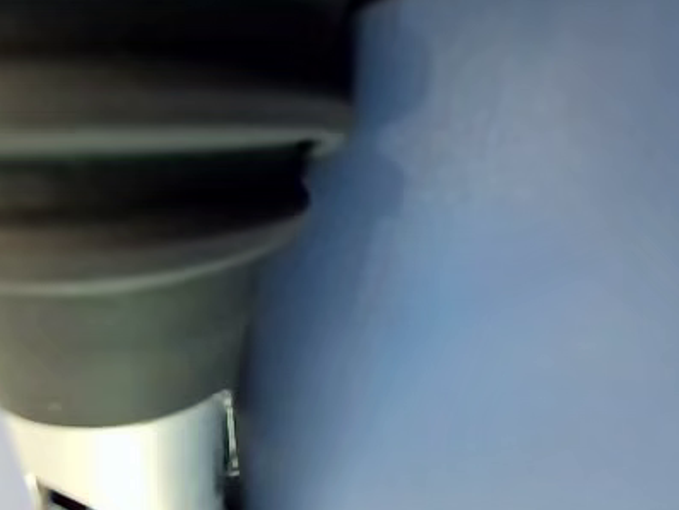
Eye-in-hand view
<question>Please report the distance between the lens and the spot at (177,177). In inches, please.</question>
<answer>4.7 in</answer>
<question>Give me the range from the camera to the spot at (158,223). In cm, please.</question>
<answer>11.8 cm</answer>
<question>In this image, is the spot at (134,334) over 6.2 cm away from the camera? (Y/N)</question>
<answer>Y</answer>
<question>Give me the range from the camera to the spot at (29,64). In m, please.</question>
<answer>0.107 m</answer>
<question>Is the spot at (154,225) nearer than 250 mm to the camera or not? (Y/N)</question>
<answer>Y</answer>
